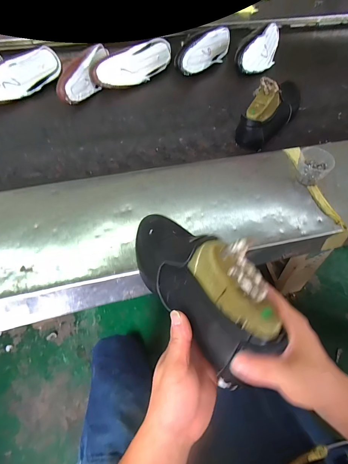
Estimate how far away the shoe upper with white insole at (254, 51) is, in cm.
85.3
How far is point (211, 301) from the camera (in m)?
0.291
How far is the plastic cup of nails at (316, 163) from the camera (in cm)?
52.4
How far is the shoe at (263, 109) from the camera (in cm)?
65.1
